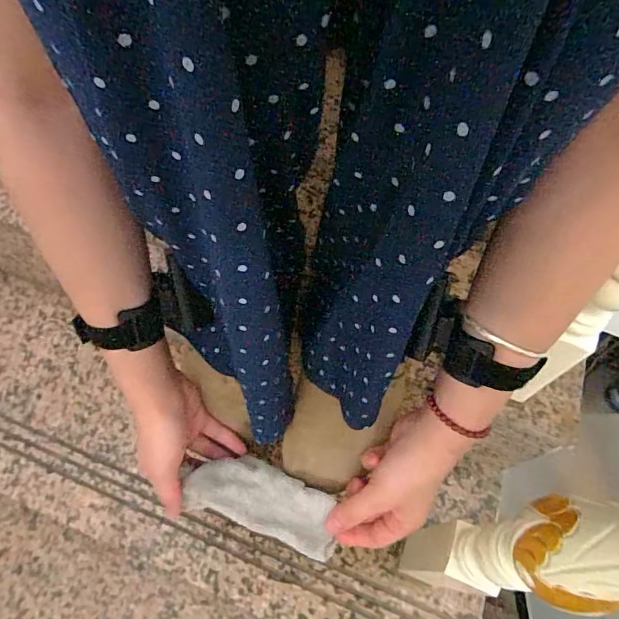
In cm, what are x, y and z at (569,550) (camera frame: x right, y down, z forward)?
(12.5, 11.6, 21.4)

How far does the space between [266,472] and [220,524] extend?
170 mm

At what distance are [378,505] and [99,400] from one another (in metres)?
0.414

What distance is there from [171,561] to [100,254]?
394 millimetres

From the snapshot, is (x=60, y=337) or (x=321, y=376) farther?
(x=60, y=337)

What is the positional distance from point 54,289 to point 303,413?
473 mm

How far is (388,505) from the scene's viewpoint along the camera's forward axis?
357 mm

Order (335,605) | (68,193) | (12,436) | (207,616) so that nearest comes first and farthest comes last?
(68,193) → (335,605) → (12,436) → (207,616)

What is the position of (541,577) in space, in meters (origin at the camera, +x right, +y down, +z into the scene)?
(0.119, 0.137, 0.228)

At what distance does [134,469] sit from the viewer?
0.556 meters

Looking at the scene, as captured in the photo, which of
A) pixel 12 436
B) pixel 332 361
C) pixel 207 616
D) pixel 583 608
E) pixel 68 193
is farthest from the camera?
pixel 207 616

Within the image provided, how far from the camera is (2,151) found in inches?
9.42

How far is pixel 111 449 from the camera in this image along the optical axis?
22.24 inches

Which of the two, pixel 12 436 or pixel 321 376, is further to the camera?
pixel 12 436

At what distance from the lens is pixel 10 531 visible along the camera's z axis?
0.668 metres

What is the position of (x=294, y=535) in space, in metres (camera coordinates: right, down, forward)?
(-0.013, 0.197, 0.387)

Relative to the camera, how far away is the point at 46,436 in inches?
22.43

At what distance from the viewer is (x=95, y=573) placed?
25.46 inches

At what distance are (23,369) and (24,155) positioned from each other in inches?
18.47

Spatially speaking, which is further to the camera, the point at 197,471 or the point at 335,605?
the point at 335,605

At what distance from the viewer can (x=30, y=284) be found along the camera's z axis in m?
0.678

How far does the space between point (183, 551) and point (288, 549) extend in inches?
4.75

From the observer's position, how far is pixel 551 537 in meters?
0.224
